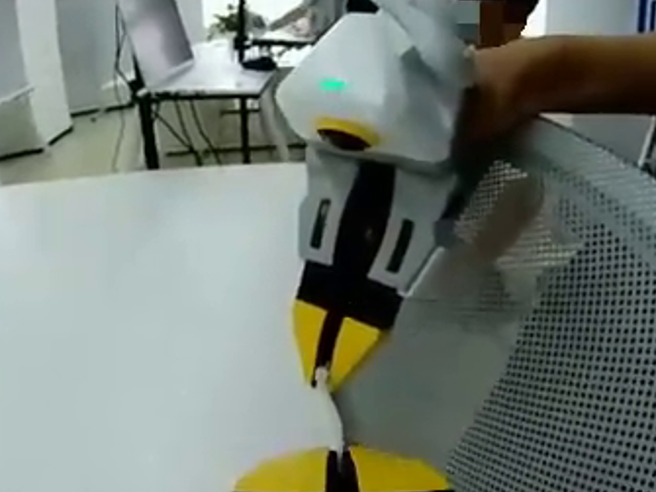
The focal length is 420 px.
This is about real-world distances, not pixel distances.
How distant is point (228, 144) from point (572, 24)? 3.6 metres
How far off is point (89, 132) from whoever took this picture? 3.9 metres
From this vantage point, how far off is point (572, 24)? 3.2 metres
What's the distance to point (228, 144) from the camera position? 3.0 metres
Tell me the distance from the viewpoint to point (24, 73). 3.1 metres
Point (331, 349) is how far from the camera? 0.2 metres
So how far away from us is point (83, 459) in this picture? 0.3 metres
